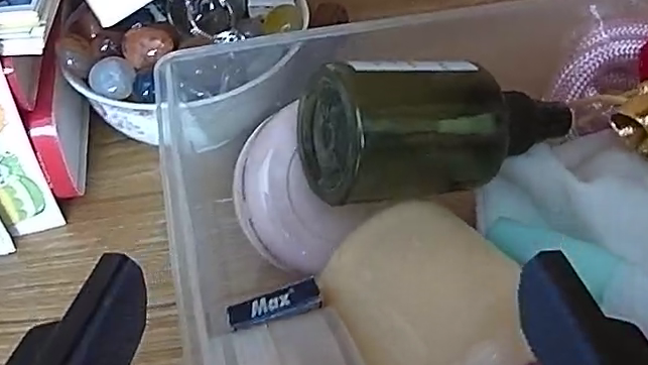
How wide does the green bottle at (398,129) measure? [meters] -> about 0.039 m
